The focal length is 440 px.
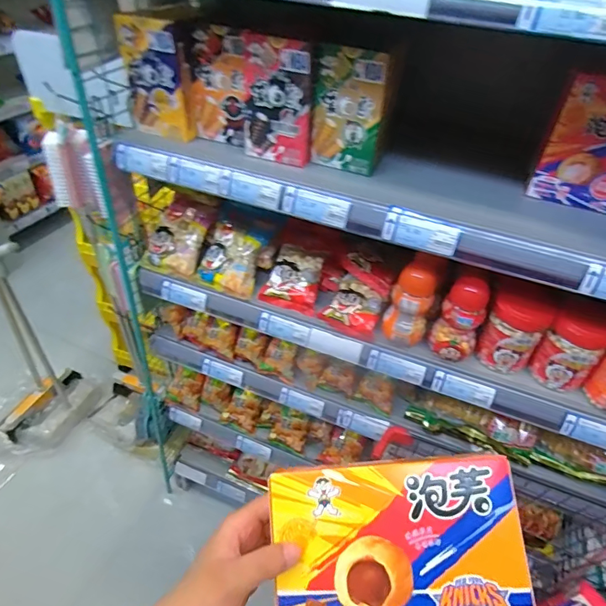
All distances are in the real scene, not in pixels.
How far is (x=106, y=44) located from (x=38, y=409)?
4.582 ft

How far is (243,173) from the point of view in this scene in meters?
0.636

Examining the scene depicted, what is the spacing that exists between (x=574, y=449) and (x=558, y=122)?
56.7 cm

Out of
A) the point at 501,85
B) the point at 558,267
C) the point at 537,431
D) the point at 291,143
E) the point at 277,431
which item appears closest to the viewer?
the point at 558,267

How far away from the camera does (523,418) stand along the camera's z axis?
2.299ft

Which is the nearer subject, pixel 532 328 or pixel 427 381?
pixel 532 328

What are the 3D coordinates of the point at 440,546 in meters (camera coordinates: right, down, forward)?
(0.088, 0.157, 0.284)

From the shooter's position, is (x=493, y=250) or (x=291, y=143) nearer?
(x=493, y=250)

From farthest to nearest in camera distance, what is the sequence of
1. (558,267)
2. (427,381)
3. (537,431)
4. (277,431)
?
(277,431)
(537,431)
(427,381)
(558,267)

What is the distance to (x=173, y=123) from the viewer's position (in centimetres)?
67.8

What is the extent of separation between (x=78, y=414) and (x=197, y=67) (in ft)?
4.841

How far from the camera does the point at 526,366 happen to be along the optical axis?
705 mm

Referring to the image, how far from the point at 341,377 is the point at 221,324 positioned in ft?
0.918

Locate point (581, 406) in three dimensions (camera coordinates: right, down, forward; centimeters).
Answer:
(42.6, 15.9, 67.4)

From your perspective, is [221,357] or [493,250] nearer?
[493,250]

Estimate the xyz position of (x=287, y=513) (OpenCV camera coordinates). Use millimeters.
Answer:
(-11, 142, 297)

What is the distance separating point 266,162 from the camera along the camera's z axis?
2.160 feet

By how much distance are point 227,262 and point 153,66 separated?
32.7 centimetres

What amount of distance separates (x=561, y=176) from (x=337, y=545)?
0.565 m

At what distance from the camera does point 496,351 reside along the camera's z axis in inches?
27.04

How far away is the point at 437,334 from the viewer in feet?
2.297

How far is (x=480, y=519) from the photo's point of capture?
28.6 centimetres

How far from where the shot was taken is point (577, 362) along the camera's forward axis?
64.5cm
